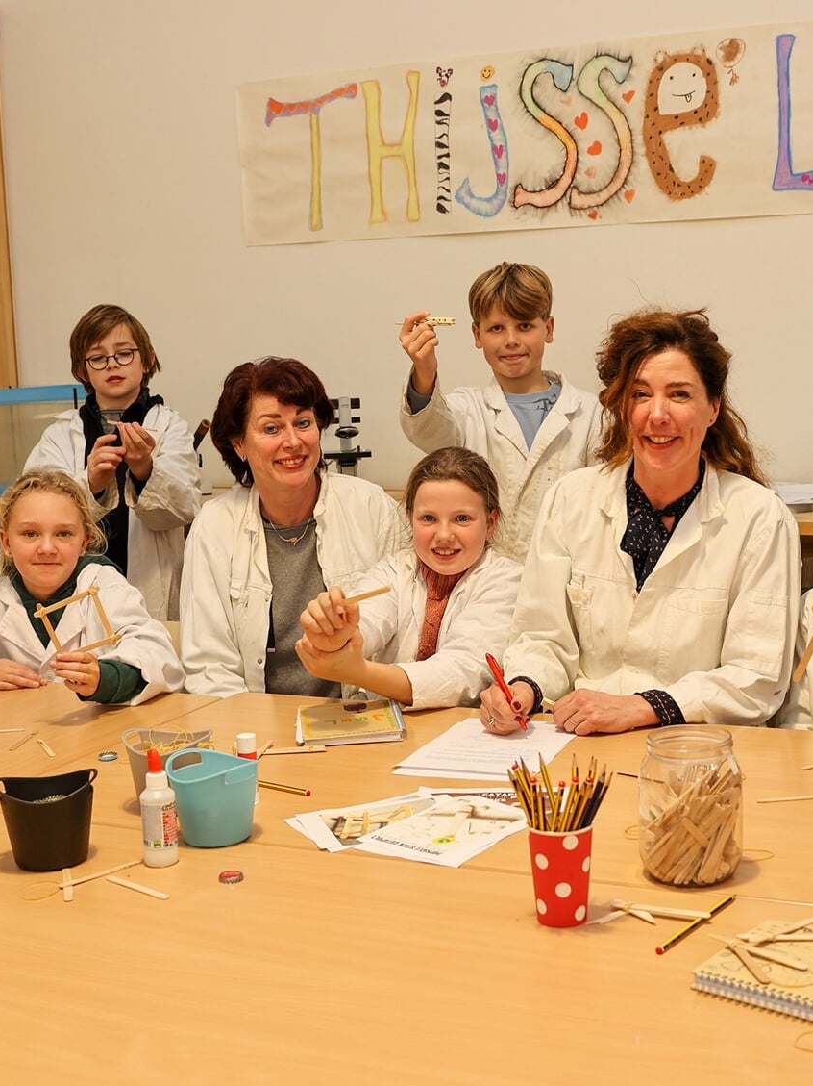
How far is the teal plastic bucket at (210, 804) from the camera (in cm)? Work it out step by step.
Opposite edges: (210, 749), (210, 847)
Actual span ≈ 12.8 cm
Span in pixels = 847 - 749 = 98 px
Focal length ≈ 1310 px
Depth = focal length * actual span / span in pixels = 1310 * 12.8 / 98 = 171.1 cm
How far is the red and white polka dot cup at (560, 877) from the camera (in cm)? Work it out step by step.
Opposite edges: (560, 832), (561, 927)
Actual span ≈ 10.4 cm
Span in pixels = sqrt((561 - 560)^2 + (927 - 832)^2) = 95 px
Depth = focal length * actual span / span in pixels = 1310 * 10.4 / 95 = 143.4 cm
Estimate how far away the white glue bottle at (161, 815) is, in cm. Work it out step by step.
Opposite edges: (155, 748), (162, 867)
Actual span ≈ 15.0 cm
Span in pixels = sqrt((162 - 155)^2 + (867 - 748)^2) = 119 px
Depth = focal length * actual span / span in pixels = 1310 * 15.0 / 119 = 165.1 cm
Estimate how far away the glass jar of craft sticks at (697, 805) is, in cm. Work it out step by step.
Opposite edges: (691, 726), (691, 886)
Actual span ≈ 18.9 cm
Span in pixels = 886 - 726 = 160 px
Depth = focal length * actual span / span in pixels = 1310 * 18.9 / 160 = 154.7 cm
